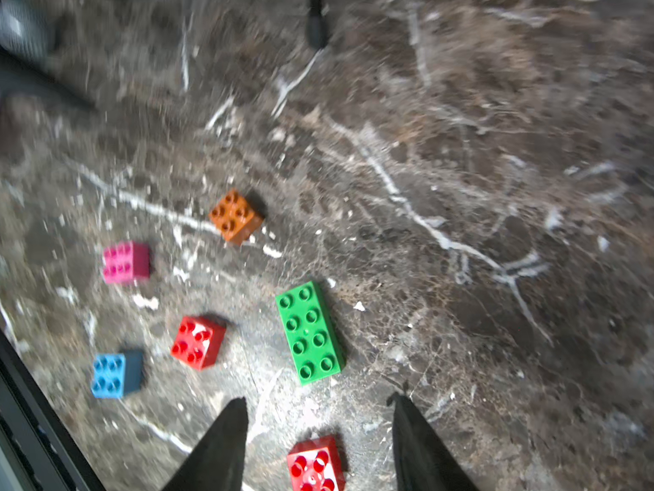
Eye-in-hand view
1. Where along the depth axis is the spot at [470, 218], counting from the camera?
217 millimetres
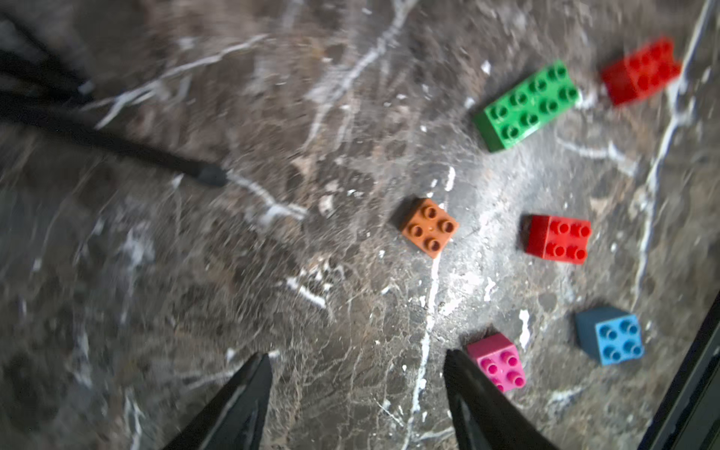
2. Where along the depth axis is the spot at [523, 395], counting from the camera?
219 millimetres
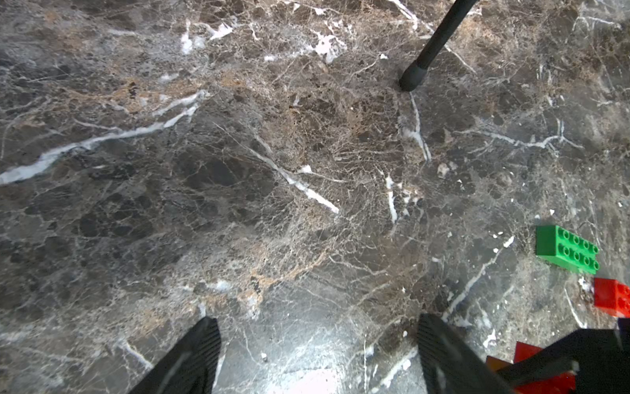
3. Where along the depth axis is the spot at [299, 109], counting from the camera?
219 millimetres
